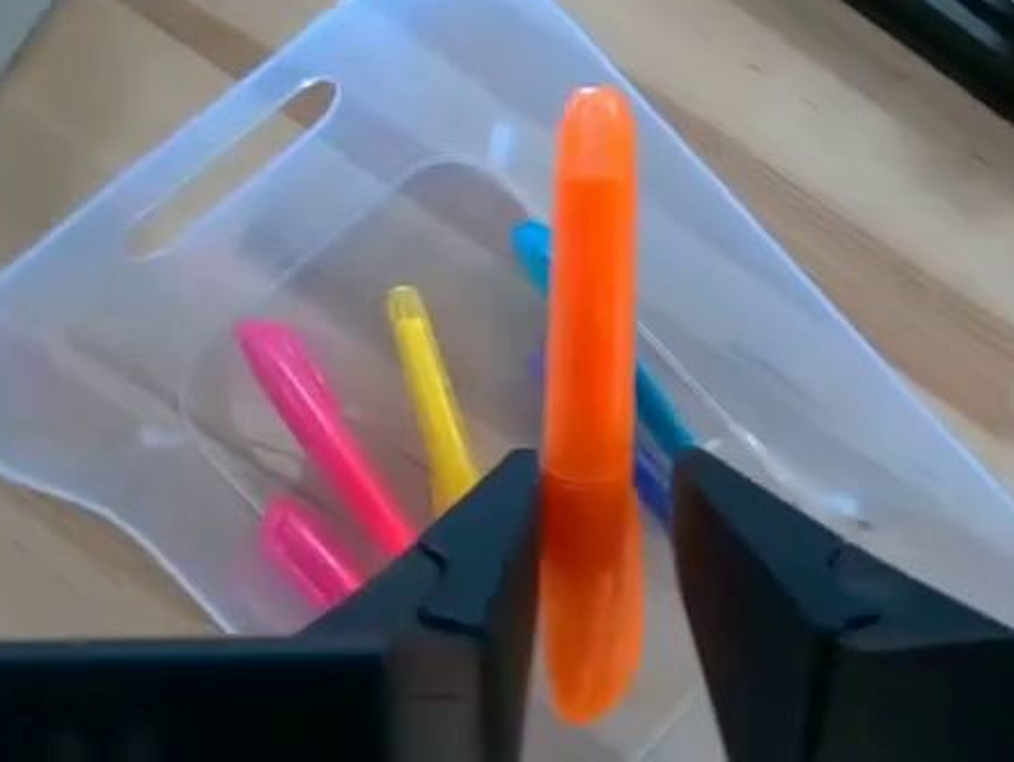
How long is the orange highlighter @ (590, 568), as best you can tell?
1) 15.2cm
2) 8.8cm
3) 5.1cm
2) 8.8cm
